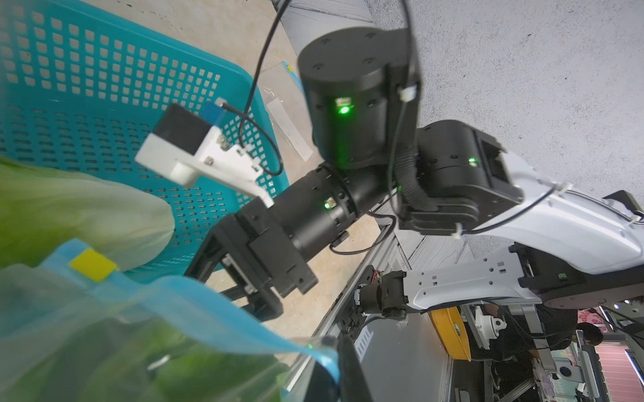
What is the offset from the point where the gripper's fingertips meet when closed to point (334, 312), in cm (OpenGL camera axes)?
(0.8, -14.7, -38.1)

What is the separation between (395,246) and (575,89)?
53.2cm

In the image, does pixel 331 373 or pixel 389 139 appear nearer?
pixel 331 373

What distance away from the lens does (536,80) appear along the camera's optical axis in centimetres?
47.3

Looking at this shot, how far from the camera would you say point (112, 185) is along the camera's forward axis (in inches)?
8.17

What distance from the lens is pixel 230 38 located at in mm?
461

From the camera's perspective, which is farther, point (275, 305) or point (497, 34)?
point (497, 34)

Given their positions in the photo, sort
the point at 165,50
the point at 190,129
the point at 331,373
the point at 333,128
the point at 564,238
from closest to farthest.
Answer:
the point at 331,373 < the point at 333,128 < the point at 190,129 < the point at 564,238 < the point at 165,50

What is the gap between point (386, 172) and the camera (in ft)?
0.561

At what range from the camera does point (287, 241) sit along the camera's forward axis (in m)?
0.143

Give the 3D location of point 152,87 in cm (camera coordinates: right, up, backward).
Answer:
(-22.4, 14.8, -28.2)

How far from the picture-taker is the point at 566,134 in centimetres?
48.5

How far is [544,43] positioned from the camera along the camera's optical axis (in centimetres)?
44.8

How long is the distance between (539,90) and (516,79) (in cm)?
5.0

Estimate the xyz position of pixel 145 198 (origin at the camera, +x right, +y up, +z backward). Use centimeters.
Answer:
(-18.9, 1.4, -23.0)

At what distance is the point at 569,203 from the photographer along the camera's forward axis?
0.190 meters

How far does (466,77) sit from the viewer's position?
1.731 ft

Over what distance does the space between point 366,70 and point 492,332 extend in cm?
145.0

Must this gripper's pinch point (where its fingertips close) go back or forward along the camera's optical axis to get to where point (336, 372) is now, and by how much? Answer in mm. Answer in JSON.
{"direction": "back", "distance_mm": 24}

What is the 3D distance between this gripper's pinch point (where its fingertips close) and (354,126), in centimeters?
10.0

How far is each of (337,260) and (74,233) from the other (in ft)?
1.408

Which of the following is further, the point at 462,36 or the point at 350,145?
the point at 462,36

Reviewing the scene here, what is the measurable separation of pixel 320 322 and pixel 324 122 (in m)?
0.412

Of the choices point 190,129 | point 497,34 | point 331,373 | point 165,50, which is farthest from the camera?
point 497,34

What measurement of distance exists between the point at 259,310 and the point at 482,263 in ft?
1.161

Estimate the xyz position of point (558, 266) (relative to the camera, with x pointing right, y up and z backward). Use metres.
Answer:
(0.281, -0.061, -0.277)

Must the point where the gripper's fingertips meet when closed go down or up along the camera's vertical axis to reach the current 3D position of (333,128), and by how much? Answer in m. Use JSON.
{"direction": "up", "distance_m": 0.095}
